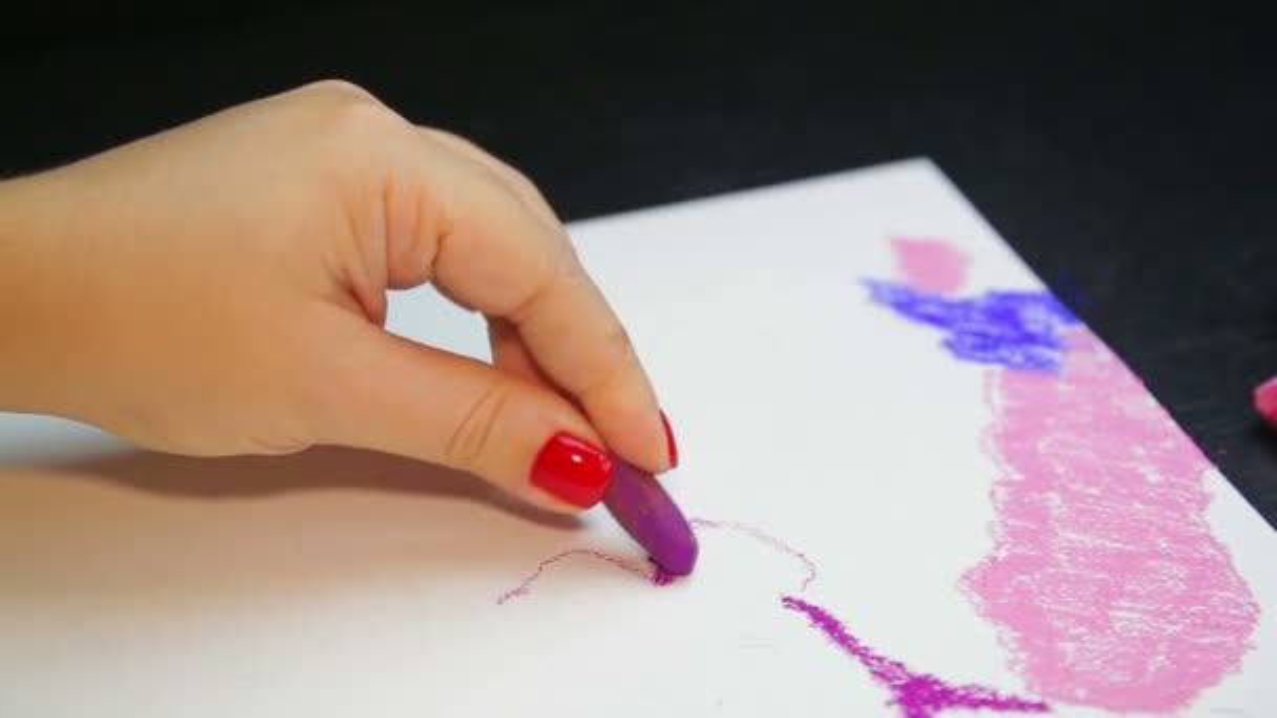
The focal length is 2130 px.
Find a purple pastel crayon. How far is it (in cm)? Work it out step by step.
Location: (652, 517)
Endpoints: (614, 458), (689, 572)
Span in pixels = sqrt((689 - 614)^2 + (572 - 458)^2) = 136 px
Physical span ≈ 2.7 cm
Distance = focal length * physical span / span in pixels = 2130 * 2.7 / 136 = 42.3 cm
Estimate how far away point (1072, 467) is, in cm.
45.7
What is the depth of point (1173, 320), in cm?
52.1
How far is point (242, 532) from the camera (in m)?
0.44
